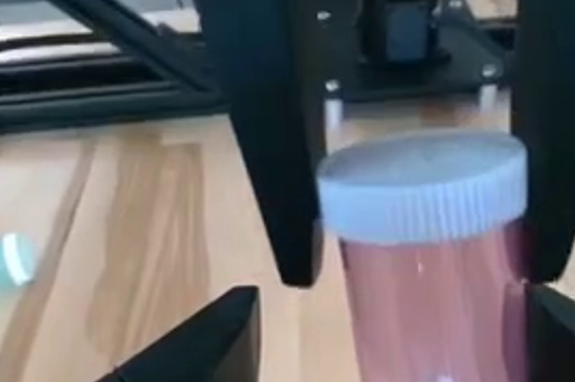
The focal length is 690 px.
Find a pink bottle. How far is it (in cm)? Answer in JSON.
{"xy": [423, 192], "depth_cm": 7.8}
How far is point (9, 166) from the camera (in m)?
0.466
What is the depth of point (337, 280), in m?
0.368
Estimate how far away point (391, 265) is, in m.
0.083
